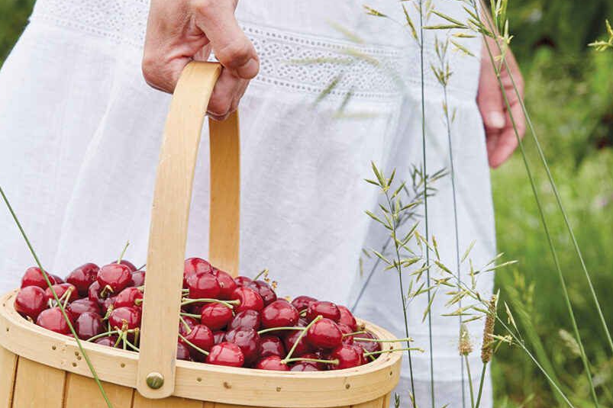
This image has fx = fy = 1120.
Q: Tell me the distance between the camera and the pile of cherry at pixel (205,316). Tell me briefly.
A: Roughly 84.8 centimeters.
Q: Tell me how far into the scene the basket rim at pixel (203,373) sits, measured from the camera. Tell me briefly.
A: Roughly 76.3 centimeters from the viewpoint.
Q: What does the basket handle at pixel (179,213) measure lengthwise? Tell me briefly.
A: Around 23.6 centimeters, longest side.
